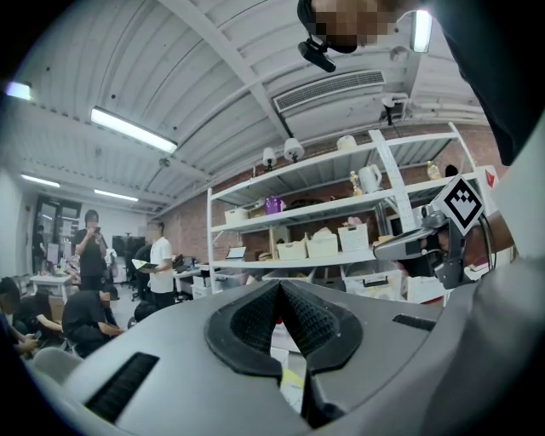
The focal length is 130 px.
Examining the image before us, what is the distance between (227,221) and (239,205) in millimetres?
846

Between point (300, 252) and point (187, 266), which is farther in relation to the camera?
point (187, 266)

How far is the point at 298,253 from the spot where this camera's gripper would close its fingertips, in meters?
1.026

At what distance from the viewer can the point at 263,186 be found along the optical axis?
1.589m

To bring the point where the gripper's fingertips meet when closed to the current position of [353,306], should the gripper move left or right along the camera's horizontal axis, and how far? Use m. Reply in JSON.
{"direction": "right", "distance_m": 0.035}

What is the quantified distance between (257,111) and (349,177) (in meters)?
1.662

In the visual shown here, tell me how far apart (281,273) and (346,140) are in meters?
1.518

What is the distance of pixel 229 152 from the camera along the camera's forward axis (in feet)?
8.197

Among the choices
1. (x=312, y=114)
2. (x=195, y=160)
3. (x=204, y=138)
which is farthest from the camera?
(x=195, y=160)

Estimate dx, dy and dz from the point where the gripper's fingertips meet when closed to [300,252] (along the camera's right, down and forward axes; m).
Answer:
(0.216, 0.256, 0.967)

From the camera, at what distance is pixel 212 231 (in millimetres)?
1599

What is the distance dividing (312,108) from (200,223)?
3230 millimetres

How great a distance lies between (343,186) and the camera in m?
1.601

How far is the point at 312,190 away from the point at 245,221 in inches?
40.80

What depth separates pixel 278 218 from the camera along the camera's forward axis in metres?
1.216

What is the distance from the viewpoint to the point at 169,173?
2651 millimetres

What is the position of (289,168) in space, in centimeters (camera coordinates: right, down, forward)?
(15.2, -49.9, 126.2)

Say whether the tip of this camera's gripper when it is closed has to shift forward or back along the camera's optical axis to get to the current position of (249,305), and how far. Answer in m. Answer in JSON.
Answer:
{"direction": "back", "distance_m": 0.042}

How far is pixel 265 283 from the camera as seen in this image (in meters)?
0.099

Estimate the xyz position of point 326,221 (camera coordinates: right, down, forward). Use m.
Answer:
(0.695, 0.067, 1.636)

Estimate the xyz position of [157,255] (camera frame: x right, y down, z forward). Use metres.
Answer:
(-1.394, 0.470, 1.197)

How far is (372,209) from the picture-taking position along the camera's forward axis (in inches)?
54.88

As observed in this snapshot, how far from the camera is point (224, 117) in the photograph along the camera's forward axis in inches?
64.73

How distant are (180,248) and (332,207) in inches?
159.06

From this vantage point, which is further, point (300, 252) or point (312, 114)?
point (312, 114)

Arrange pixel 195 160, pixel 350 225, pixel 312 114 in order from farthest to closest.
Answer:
pixel 195 160, pixel 312 114, pixel 350 225

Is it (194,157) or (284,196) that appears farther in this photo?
(194,157)
